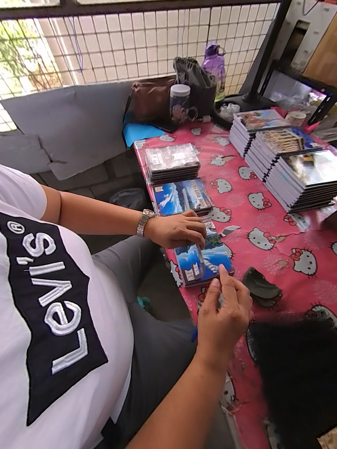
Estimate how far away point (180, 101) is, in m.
0.82
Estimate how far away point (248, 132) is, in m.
0.71
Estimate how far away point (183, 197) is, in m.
0.61
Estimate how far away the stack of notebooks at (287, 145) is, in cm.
69.9
